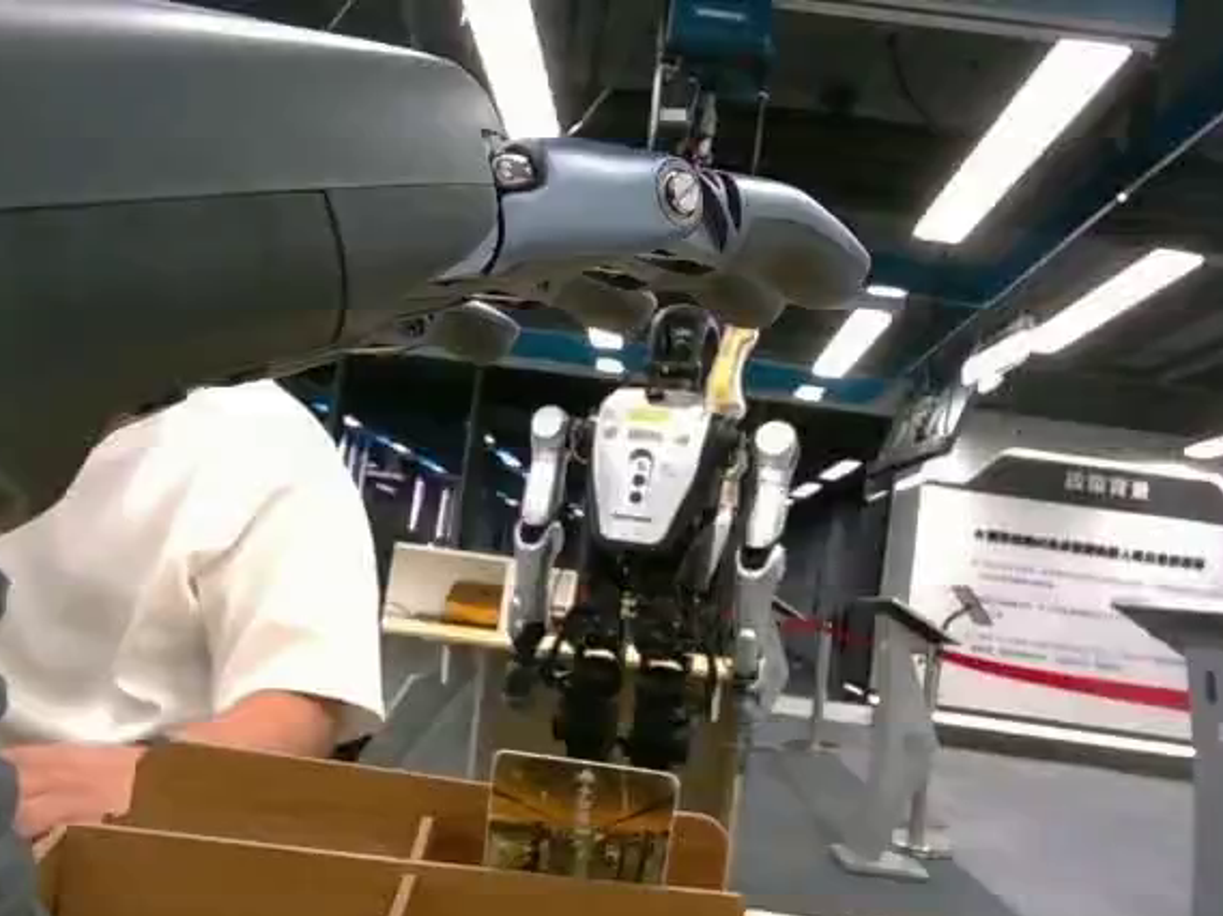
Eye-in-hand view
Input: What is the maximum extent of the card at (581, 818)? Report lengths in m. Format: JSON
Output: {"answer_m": 0.053}
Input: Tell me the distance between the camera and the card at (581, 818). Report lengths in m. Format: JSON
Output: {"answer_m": 0.262}
